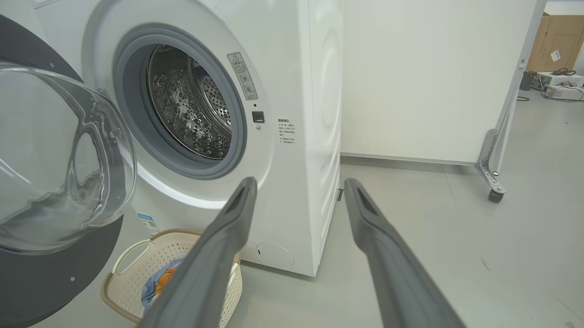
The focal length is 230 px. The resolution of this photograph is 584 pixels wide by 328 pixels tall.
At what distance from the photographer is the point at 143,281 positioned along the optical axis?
1.675 feet

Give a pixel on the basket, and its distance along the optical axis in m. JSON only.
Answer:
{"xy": [114, 291], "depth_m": 0.442}

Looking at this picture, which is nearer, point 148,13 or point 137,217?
point 148,13

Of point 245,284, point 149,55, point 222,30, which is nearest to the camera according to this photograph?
point 222,30

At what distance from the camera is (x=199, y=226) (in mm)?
559

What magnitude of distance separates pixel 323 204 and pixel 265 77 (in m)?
0.35

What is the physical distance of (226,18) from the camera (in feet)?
0.99

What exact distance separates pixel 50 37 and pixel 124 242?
585 mm

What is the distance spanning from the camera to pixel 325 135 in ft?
1.58

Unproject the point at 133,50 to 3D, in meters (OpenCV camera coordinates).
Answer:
(-0.269, -0.191, 0.379)

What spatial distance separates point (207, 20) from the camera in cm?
32.0

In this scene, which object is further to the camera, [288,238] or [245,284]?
[245,284]

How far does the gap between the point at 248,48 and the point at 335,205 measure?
0.60 meters

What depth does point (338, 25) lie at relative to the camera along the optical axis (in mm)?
503

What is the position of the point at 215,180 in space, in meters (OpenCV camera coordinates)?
(-0.161, 0.040, 0.484)

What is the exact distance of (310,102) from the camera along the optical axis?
0.35 metres

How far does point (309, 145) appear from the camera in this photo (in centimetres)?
36.8

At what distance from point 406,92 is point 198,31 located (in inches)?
27.07
